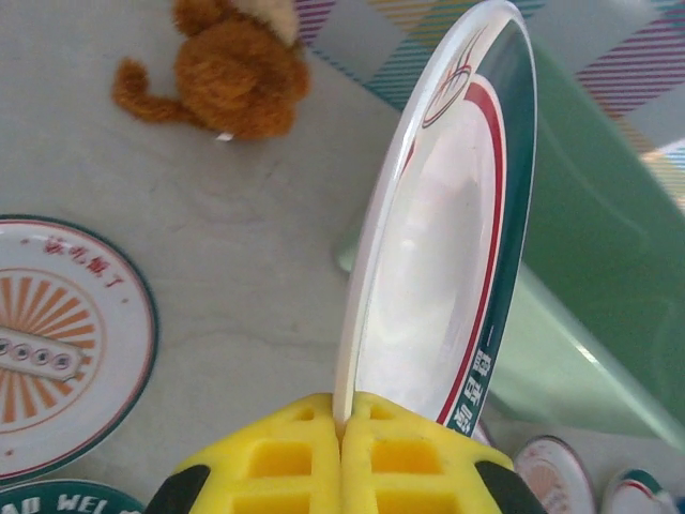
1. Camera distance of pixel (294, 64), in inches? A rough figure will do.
Maybe 16 in.
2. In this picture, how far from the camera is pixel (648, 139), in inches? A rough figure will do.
That's 20 in.
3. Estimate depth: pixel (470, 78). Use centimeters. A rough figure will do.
Roughly 14 cm.
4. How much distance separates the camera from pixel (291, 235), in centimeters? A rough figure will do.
I'd estimate 43 cm.
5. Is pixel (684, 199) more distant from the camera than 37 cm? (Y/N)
Y.
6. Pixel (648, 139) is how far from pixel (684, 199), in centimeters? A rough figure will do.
My estimate is 13 cm.
